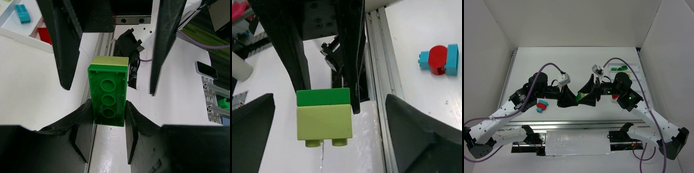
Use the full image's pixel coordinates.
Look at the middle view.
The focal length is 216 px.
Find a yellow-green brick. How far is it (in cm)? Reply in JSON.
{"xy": [324, 124], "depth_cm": 12.3}
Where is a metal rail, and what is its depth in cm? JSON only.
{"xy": [376, 50], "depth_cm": 63.6}
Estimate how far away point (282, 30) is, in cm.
14.8
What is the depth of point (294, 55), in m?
0.156
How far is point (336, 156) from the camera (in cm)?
49.6
